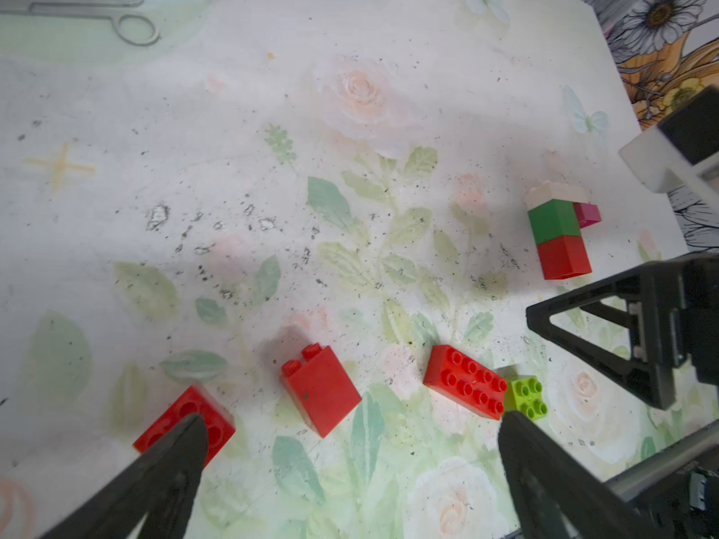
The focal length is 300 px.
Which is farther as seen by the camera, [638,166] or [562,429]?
[562,429]

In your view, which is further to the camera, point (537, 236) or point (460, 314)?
point (537, 236)

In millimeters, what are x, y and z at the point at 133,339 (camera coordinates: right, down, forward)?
(-132, 38, 177)

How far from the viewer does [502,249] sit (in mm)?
320

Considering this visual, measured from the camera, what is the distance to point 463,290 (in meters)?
0.285

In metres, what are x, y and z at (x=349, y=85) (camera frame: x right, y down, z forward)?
(-0.010, -0.170, 0.292)

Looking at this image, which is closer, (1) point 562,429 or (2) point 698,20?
(1) point 562,429

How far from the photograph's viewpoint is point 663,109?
1.935ft

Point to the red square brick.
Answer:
(216, 429)

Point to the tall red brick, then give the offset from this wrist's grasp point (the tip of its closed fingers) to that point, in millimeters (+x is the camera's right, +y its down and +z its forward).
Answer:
(320, 396), offset (-23, 22, 85)

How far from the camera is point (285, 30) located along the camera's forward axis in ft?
0.914

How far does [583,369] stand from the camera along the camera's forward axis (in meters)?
0.324

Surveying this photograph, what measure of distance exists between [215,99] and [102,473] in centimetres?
23.8

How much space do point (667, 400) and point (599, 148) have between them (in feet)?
1.460

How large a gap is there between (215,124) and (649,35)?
2.808ft

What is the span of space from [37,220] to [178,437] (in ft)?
0.588

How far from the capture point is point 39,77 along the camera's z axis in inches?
7.47

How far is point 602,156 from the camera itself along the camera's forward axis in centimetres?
45.8

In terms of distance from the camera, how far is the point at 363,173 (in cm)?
27.3
